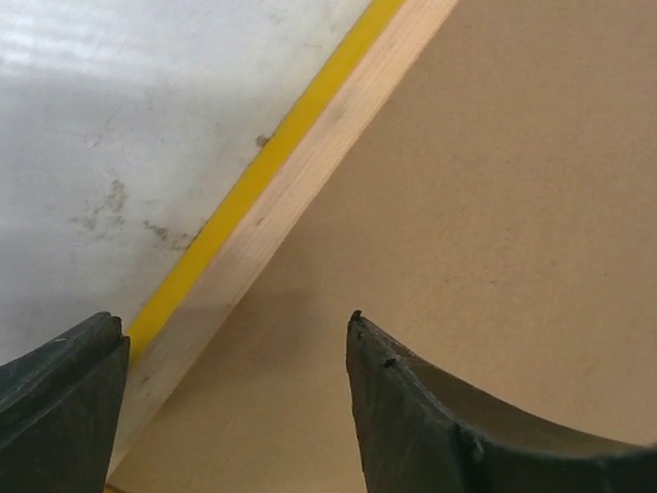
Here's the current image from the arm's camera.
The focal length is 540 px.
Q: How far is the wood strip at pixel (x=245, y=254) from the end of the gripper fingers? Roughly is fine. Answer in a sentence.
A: The gap between the jaw tips and the wood strip at pixel (x=245, y=254) is about 0.02 meters.
